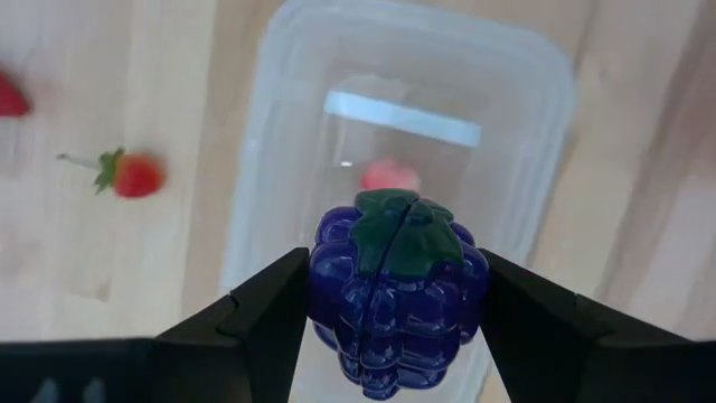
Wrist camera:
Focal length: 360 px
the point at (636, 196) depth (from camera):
18.8 centimetres
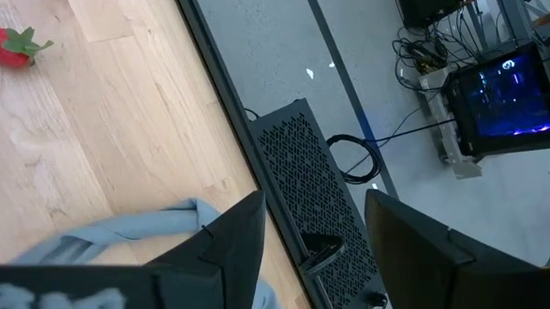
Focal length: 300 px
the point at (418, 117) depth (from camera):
203.4 centimetres
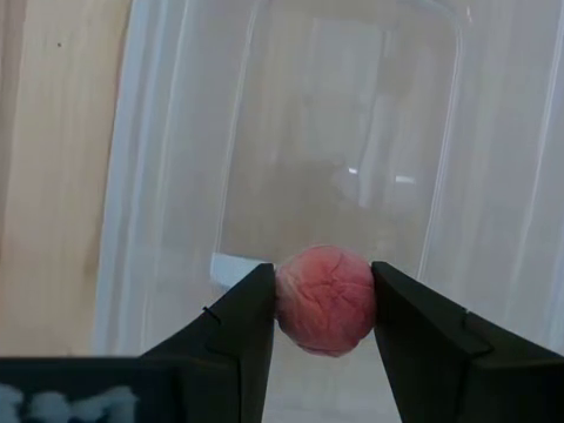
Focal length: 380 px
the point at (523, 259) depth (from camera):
14.9 centimetres
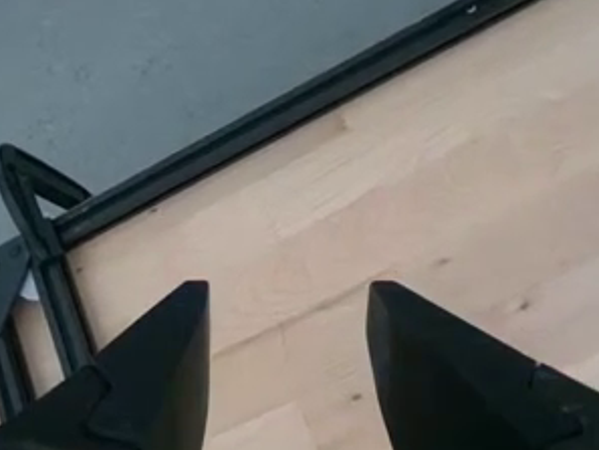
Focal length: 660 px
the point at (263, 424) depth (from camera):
41.3 centimetres
